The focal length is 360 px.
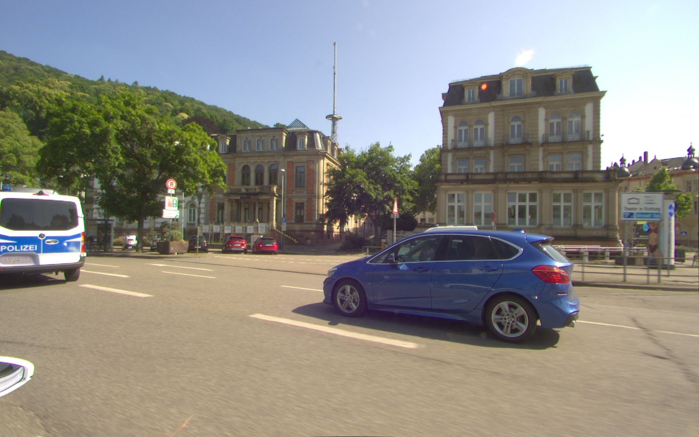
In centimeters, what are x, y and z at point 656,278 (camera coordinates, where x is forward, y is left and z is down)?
(1496, -1284, 214)

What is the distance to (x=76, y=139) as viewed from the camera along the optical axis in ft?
64.1

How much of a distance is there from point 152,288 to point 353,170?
84.5 ft

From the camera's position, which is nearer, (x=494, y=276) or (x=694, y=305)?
(x=494, y=276)

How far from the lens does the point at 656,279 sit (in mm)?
14447

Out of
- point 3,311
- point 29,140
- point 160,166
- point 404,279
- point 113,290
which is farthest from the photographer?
point 29,140

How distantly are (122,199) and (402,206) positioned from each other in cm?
2292

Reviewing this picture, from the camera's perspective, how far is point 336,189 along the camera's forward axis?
3497 cm

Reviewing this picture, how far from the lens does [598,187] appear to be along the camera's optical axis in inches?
1180

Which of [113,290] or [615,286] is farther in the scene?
[615,286]

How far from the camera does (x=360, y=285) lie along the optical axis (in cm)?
621

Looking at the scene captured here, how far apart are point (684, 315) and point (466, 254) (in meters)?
5.69

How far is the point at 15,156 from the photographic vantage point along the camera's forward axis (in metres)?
55.3

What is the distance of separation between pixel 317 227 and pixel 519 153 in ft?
75.7

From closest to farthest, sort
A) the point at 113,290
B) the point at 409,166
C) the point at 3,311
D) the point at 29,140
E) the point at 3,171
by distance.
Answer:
the point at 3,311
the point at 113,290
the point at 409,166
the point at 3,171
the point at 29,140

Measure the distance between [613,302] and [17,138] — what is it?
256ft

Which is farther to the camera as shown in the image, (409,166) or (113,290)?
(409,166)

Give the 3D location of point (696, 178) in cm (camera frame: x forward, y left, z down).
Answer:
(6631, -6430, -837)

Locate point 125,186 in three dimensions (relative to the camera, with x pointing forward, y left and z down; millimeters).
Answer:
(23493, 14739, -2452)

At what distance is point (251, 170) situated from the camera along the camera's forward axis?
4345 cm

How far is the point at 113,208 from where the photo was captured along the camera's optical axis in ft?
77.4

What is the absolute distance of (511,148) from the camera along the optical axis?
1464 inches

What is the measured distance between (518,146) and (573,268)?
3597cm
